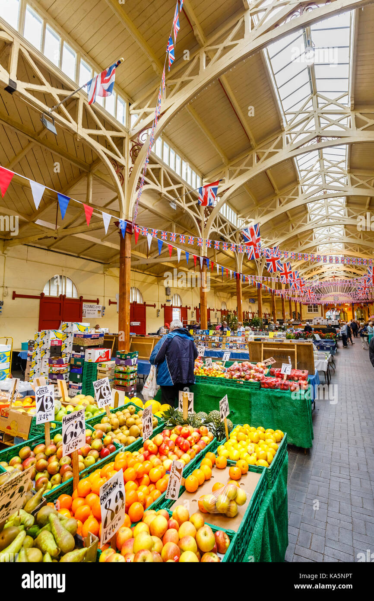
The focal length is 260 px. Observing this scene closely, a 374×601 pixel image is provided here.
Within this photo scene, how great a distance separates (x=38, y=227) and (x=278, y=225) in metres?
16.9

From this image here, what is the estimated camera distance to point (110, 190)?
9070mm

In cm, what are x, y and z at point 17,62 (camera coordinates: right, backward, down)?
(-333, -516, -469)

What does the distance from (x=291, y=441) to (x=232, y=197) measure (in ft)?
42.2

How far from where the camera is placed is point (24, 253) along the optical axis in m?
10.1

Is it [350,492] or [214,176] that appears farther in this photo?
[214,176]

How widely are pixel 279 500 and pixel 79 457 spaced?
150 centimetres

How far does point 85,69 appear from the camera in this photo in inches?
245

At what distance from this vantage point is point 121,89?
282 inches

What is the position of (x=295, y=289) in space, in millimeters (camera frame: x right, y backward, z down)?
(11387, -27469, -1200)

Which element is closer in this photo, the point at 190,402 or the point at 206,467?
the point at 206,467

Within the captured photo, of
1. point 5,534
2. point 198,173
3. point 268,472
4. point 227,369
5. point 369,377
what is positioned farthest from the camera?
point 198,173

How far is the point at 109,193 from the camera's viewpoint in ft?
30.2

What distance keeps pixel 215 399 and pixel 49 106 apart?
7263mm

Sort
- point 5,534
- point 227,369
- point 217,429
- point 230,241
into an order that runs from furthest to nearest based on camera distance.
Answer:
1. point 230,241
2. point 227,369
3. point 217,429
4. point 5,534

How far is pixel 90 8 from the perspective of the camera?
17.8ft

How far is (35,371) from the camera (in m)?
6.17

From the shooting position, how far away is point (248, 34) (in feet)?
20.1

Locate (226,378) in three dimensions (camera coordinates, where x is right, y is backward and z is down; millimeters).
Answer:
(631, -4184, 1245)

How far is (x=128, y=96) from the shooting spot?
24.1 feet

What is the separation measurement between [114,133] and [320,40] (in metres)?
7.48

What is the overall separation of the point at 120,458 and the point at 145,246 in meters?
12.6

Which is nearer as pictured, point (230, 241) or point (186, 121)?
point (186, 121)
